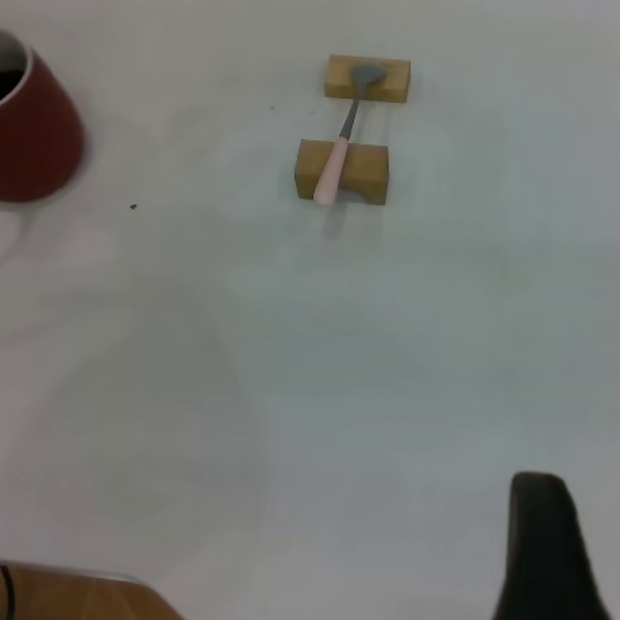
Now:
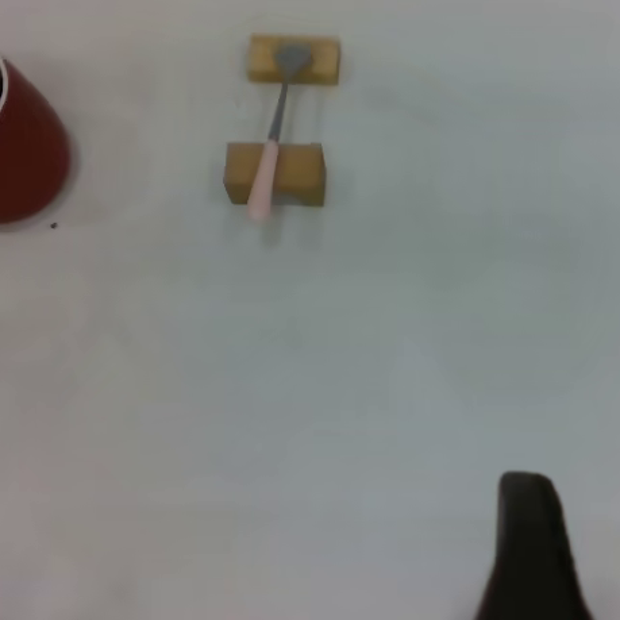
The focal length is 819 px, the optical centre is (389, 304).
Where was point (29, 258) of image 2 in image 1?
[107, 230]
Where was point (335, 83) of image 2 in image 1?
[403, 100]
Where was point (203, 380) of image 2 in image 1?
[258, 348]
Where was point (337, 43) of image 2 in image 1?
[408, 65]
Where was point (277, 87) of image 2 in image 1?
[349, 100]
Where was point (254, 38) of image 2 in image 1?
[333, 58]
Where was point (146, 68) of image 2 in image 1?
[232, 78]
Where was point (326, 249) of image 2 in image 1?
[384, 241]
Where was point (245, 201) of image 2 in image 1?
[311, 193]
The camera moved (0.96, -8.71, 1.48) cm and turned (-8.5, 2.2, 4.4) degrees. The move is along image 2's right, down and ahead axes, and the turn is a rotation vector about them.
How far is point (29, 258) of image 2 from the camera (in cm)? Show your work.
In image 1: (107, 230)
Lens distortion: small
With the camera's turn undone = (107, 230) rotated by (8.5, -2.2, -4.4) degrees = (54, 127)
Disparity in y = 127 - 258 = -131 px
Pixels from centre = 127 - 304 = -177 px
Depth = (focal length * move down - pixels from centre * move ahead) / disparity = (819 * (-8.71) - (-177) * 1.48) / (-131) = (-7133.49 - (-261.96)) / (-131) = -6871.53 / (-131) = 52.5 cm
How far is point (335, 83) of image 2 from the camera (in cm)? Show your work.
In image 1: (403, 100)
Lens distortion: small
With the camera's turn undone = (403, 100) rotated by (8.5, -2.2, -4.4) degrees = (350, -34)
Disparity in y = -34 - 83 = -117 px
Pixels from centre = -34 - 304 = -338 px
Depth = (focal length * move down - pixels from centre * move ahead) / disparity = (819 * (-8.71) - (-338) * 1.48) / (-117) = (-7133.49 - (-500.24)) / (-117) = -6633.25 / (-117) = 56.7 cm
